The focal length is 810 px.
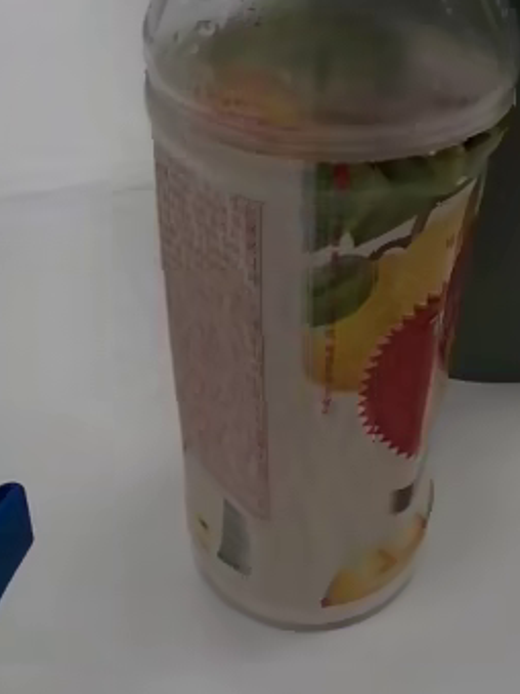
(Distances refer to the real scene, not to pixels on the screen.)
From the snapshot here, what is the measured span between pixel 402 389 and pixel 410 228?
0.140ft

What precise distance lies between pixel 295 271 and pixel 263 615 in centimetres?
11.3

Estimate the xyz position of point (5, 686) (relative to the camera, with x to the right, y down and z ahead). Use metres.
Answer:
(-0.062, 0.083, 0.213)

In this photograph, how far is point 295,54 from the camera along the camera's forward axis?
11.9 cm

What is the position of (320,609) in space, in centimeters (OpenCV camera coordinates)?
(1.6, 6.7, 21.3)

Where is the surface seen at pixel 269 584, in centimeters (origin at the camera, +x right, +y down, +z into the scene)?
(0.3, 5.9, 20.9)

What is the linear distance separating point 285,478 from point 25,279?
18.3 cm

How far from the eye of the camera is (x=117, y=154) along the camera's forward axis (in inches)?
15.52

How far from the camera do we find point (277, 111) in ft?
0.404

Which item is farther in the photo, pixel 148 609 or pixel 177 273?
pixel 148 609

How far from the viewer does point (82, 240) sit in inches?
13.57

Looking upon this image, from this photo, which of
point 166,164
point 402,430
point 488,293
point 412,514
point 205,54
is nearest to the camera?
point 205,54

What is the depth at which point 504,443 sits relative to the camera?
26.1cm

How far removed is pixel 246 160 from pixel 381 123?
0.023 m

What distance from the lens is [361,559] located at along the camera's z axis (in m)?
0.203

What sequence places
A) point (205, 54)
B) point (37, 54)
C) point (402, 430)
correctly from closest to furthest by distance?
point (205, 54) < point (402, 430) < point (37, 54)

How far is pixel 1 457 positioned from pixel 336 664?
4.80 inches

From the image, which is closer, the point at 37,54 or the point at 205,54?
the point at 205,54

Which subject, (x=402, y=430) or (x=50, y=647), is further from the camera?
(x=50, y=647)

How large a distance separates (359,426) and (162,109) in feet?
0.252

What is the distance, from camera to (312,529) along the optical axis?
7.58 inches

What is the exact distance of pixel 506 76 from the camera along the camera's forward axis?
13.3cm

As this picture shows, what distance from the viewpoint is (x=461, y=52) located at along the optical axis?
0.402 feet
